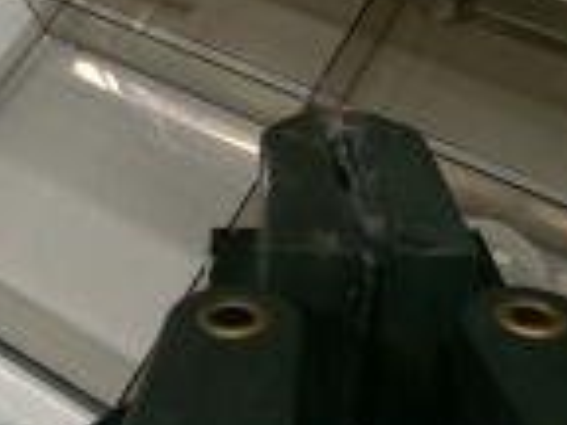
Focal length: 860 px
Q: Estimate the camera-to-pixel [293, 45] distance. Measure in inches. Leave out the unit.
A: 7.5
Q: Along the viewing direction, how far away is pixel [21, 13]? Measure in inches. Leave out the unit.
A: 7.9
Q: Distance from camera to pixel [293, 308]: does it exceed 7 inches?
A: nope
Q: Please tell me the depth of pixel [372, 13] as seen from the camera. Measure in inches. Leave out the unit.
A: 7.4
